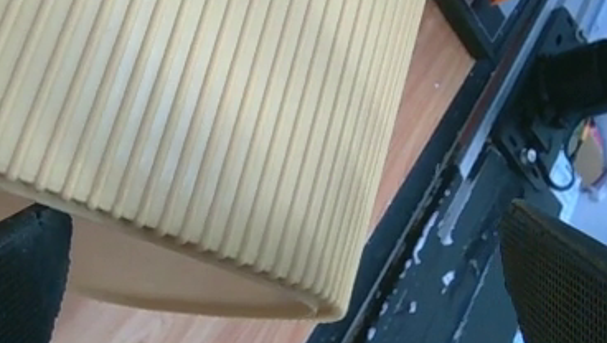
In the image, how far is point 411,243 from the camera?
0.497 meters

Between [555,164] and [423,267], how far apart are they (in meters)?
0.197

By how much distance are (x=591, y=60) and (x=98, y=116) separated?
1.752 feet

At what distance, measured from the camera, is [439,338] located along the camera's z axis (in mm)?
493

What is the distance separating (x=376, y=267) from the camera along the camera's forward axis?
0.473 metres

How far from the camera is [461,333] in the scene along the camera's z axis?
1.664 feet

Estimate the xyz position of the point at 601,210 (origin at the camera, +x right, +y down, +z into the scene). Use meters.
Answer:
(0.278, 0.035, 0.675)

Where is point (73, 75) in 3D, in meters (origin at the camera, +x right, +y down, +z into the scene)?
(-0.041, -0.017, 0.126)

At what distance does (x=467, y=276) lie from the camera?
0.525 meters

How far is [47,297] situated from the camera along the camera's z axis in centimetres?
13.2

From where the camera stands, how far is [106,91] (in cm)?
12.9

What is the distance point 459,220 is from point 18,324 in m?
0.445

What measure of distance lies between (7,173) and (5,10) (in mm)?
28

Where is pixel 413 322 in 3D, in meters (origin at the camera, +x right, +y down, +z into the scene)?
(0.072, 0.099, 0.481)

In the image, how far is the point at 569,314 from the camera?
11.4 cm

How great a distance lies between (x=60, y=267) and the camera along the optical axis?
140 millimetres
